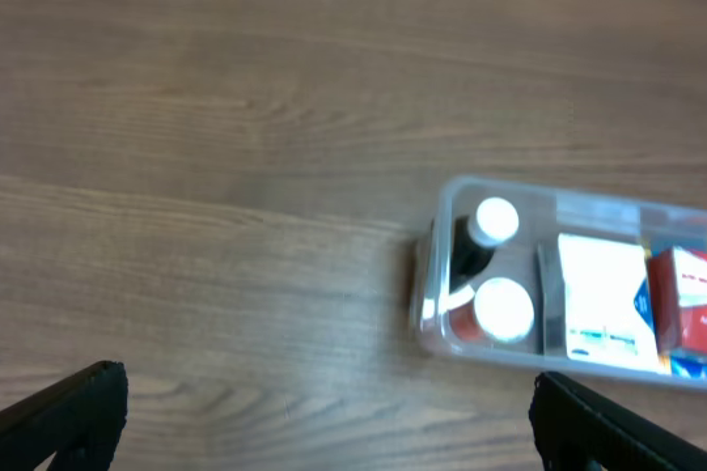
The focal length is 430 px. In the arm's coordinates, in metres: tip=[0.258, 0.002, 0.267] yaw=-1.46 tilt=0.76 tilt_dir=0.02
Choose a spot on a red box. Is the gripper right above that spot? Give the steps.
Red box: pixel (697, 280)
Spot straight below the gripper: (297, 374)
Offset right in the picture ≈ 0.323 m
Offset up in the picture ≈ 0.077 m
Picture right, in the arm's axes = (cos(yaw), sin(yaw)) = (cos(-1.46), sin(-1.46)) = (0.111, -0.994)
Picture up, in the arm's axes = (-sin(yaw), cos(yaw)) = (0.994, 0.111)
Move = offset right · picture right + offset up · picture up = 0.323 · (0.111, -0.994) + 0.077 · (0.994, 0.111) = (0.112, -0.313) m
New position = tip + move = (0.258, 0.002) + (0.112, -0.313) = (0.370, -0.311) m
Distance to move = √(0.112² + (-0.313)²) = 0.332 m
Lined up (within 0.02 m)? 0.332 ≥ 0.02, so no
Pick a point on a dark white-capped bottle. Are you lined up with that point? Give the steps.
Dark white-capped bottle: pixel (487, 228)
Spot straight below the gripper: (297, 374)
Offset right in the picture ≈ 0.123 m
Offset up in the picture ≈ 0.097 m
Picture right, in the arm's axes = (cos(yaw), sin(yaw)) = (cos(-1.46), sin(-1.46)) = (0.111, -0.994)
Picture up, in the arm's axes = (-sin(yaw), cos(yaw)) = (0.994, 0.111)
Move = offset right · picture right + offset up · picture up = 0.123 · (0.111, -0.994) + 0.097 · (0.994, 0.111) = (0.110, -0.111) m
New position = tip + move = (0.258, 0.002) + (0.110, -0.111) = (0.368, -0.109) m
Distance to move = √(0.110² + (-0.111)²) = 0.156 m
Lined up (within 0.02 m)? 0.156 ≥ 0.02, so no
